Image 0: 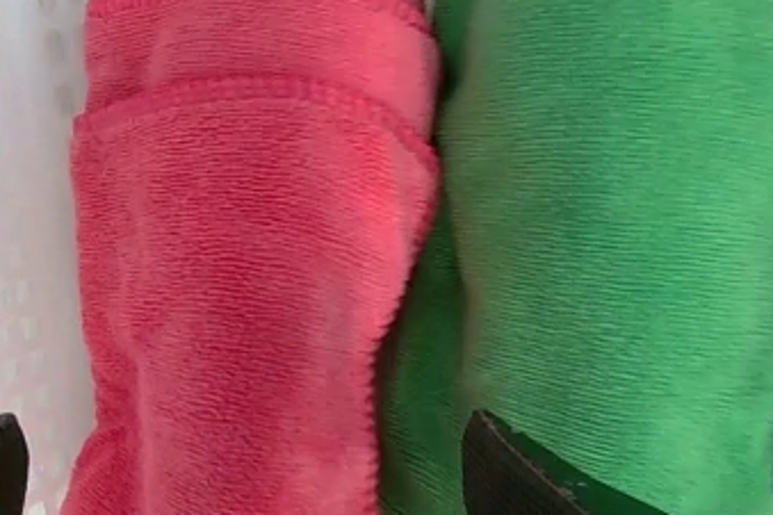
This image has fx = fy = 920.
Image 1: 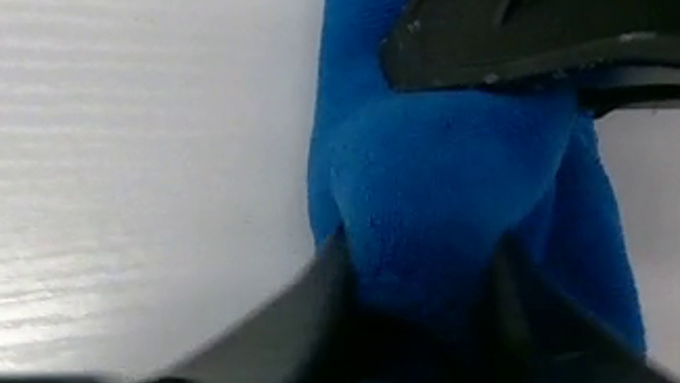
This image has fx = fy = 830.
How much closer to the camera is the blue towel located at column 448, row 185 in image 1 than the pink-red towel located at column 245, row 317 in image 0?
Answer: 75 millimetres.
